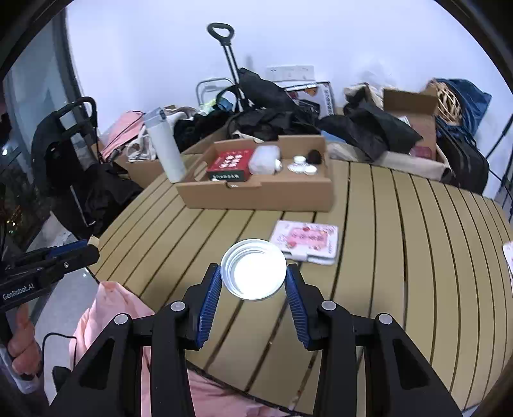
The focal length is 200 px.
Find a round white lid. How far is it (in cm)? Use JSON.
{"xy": [253, 273], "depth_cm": 11.7}
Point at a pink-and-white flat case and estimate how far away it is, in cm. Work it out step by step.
Pixel: (306, 241)
Edge pixels: (269, 239), (337, 246)
Size in the image = sqrt((337 - 269)^2 + (246 - 239)^2) = 68 px
Actual size: about 10.4 cm
Distance = focal length * actual size / size in the image = 200 * 10.4 / 68 = 30.6 cm
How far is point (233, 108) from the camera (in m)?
0.89
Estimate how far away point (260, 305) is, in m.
0.25
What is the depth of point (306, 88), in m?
0.73
